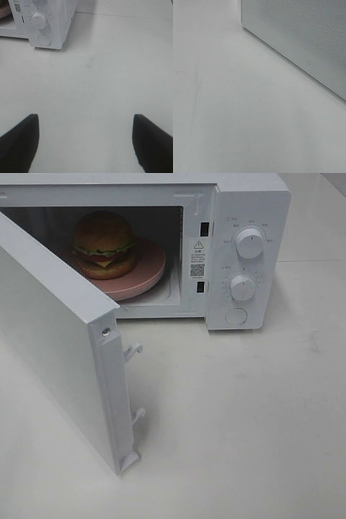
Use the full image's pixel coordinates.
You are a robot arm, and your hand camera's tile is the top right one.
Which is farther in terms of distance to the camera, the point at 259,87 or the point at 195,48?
the point at 195,48

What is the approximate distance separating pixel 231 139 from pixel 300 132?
10.9 centimetres

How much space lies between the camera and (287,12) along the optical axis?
422 mm

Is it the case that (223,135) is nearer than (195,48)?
Yes

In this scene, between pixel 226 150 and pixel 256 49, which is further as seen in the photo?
pixel 256 49

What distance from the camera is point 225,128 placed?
1.357 feet

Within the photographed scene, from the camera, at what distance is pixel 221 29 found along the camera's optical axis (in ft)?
1.819

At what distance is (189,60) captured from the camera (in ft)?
1.626

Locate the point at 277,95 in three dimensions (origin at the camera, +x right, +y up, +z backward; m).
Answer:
(0.032, -0.016, -0.456)

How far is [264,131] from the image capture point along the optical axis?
413mm

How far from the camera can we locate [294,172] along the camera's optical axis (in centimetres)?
37.7

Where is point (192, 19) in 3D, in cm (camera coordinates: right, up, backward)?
(-15.0, 14.9, -56.8)

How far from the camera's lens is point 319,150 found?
398 millimetres

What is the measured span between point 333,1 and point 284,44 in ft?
0.509

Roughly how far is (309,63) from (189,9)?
315 mm

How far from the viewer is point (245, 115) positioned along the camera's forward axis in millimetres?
430

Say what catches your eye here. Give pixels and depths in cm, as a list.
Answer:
- door (335, 26): 36.3 cm

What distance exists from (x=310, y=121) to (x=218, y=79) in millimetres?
181
